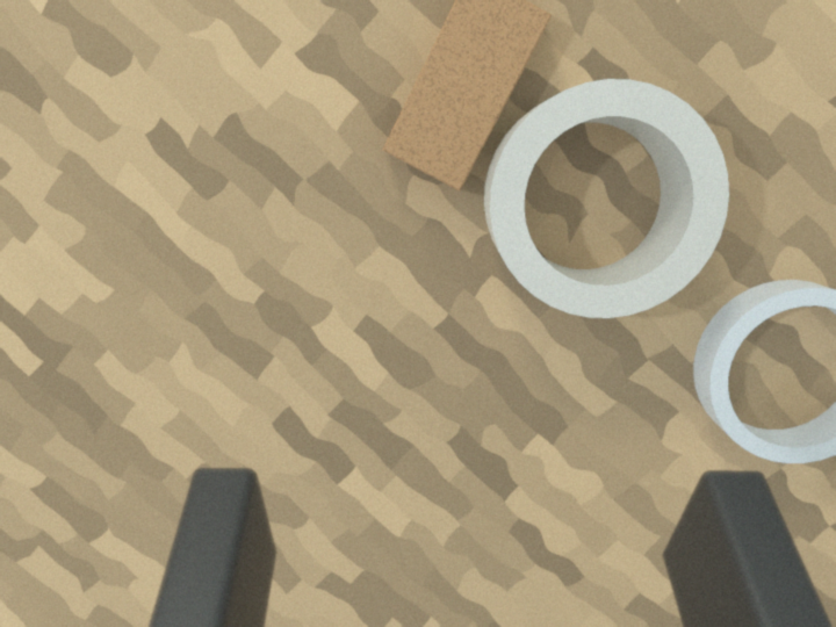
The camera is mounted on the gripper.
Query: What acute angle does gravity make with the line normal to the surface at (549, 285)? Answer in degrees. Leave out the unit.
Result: 0
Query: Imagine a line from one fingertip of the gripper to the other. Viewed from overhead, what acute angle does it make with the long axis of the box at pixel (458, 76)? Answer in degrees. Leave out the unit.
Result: 63
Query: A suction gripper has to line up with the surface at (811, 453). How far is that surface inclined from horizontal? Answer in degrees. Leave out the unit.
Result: 1
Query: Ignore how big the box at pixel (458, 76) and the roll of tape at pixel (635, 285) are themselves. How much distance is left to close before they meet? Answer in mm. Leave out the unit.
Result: 8
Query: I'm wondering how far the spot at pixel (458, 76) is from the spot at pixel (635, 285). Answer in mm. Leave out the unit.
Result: 130
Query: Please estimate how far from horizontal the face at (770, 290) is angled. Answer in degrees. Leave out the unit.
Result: 89
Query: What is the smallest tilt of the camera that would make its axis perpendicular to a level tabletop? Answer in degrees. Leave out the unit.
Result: 13
